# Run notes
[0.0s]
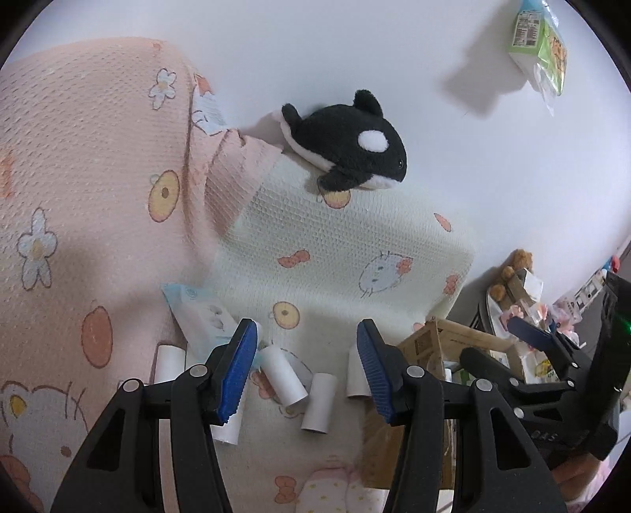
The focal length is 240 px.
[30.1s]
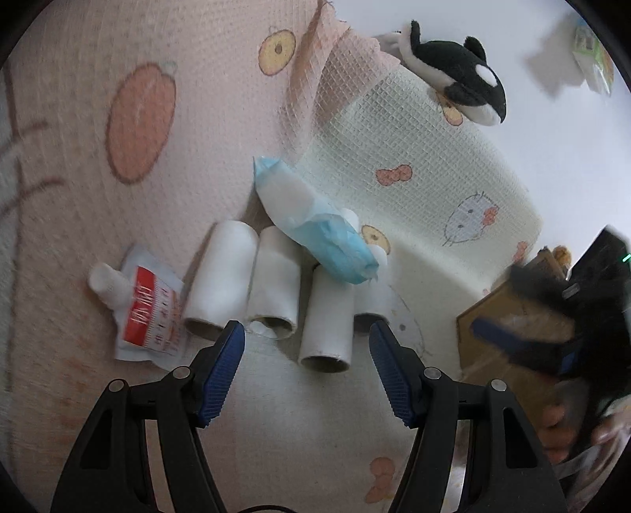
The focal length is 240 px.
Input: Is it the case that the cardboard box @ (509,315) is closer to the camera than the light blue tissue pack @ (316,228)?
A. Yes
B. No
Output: B
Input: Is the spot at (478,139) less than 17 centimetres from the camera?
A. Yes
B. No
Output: B
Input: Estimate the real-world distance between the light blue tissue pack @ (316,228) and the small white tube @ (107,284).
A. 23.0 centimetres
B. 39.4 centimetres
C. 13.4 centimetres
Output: C
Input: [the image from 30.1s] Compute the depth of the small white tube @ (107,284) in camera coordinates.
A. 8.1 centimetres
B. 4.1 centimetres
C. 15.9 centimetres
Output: A
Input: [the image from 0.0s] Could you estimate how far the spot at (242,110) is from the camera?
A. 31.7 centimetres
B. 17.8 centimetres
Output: A
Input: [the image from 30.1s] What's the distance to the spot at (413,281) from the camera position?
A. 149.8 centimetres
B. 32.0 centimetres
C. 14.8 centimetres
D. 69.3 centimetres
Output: B
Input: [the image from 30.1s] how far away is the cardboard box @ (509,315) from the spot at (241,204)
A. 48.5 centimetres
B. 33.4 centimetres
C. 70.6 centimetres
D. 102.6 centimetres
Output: B
